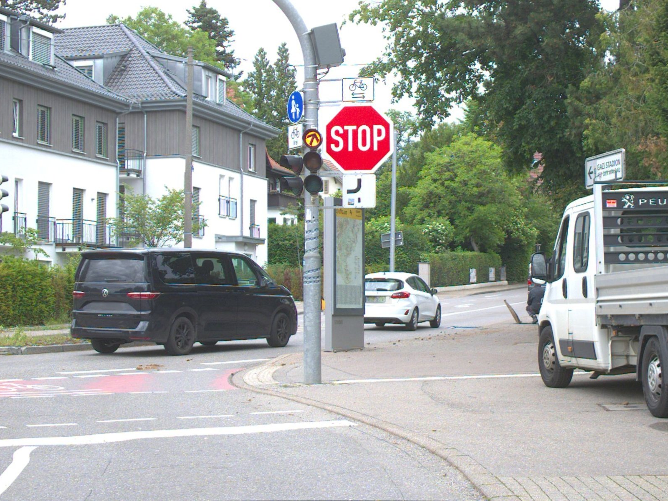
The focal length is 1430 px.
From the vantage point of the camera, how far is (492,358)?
70.3ft

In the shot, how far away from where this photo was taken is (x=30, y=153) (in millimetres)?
54444

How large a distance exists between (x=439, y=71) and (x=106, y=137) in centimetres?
3334

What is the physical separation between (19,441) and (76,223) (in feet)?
154

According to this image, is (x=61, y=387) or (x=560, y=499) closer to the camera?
(x=560, y=499)

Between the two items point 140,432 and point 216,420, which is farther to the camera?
point 216,420

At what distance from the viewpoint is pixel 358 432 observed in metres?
12.4

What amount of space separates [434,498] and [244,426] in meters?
4.69

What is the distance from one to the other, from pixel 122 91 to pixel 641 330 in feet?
160

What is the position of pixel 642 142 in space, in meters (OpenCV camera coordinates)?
(4.95, -1.73, 22.98)

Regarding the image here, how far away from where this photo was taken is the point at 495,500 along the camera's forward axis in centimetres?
834

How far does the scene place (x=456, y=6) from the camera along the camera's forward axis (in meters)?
29.9

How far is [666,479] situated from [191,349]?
17064 millimetres

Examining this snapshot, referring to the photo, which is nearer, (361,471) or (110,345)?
(361,471)

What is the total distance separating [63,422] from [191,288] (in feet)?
38.9

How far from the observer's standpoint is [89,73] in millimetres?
59673

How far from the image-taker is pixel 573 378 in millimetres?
16428

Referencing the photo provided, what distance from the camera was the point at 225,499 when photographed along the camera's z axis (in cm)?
850

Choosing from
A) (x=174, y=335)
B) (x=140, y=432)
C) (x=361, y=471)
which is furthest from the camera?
(x=174, y=335)

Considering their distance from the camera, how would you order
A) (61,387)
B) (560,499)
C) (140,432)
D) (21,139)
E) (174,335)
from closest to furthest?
(560,499) → (140,432) → (61,387) → (174,335) → (21,139)

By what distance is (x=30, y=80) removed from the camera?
5459 cm

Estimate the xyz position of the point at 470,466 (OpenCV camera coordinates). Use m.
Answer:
(0.94, 1.48, 9.92)

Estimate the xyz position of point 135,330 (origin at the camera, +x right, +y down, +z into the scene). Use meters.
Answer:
(-3.34, 1.34, 24.12)
